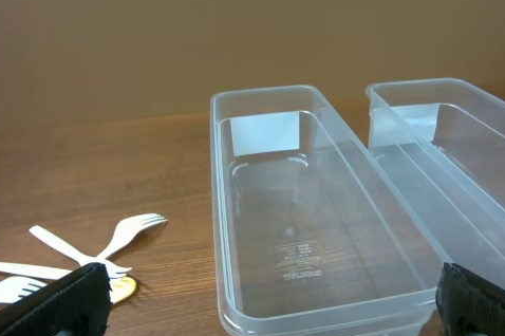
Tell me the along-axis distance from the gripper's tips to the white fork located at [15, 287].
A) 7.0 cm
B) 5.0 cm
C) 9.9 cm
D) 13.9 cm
D

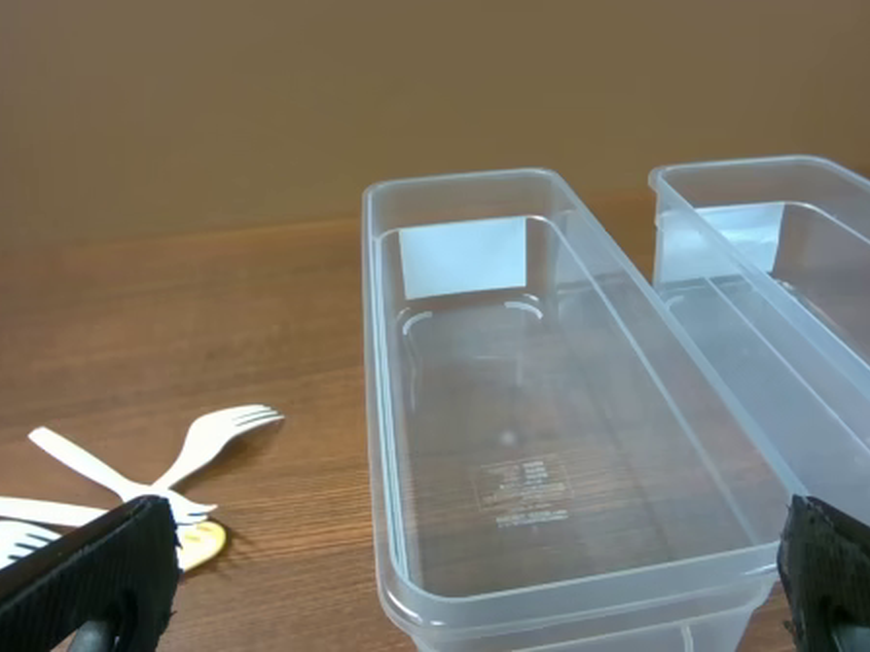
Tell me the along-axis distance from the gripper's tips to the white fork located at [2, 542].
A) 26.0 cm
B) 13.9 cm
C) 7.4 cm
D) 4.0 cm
B

